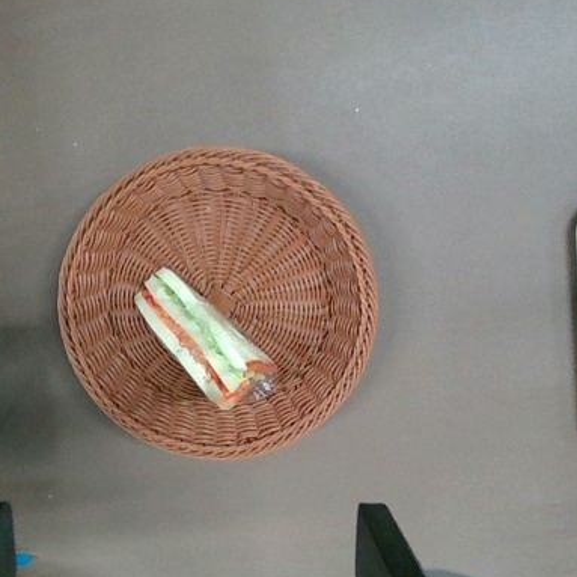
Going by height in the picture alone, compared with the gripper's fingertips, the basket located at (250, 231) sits higher.
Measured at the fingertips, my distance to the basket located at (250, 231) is 16.5 inches.
